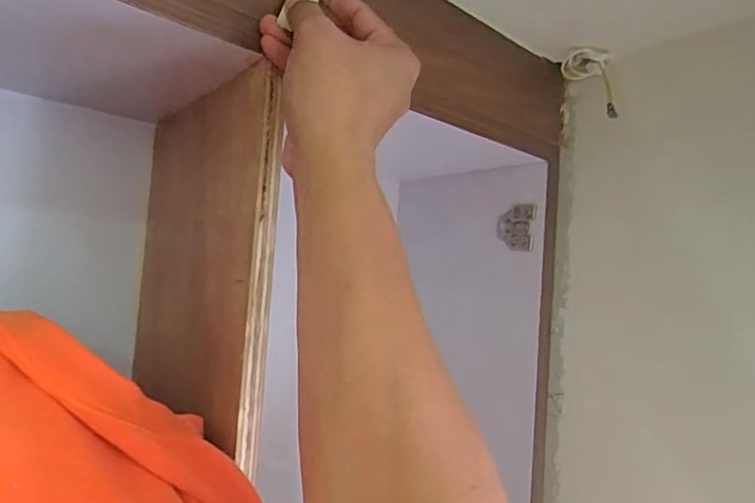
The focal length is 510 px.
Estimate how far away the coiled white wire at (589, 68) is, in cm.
54.8
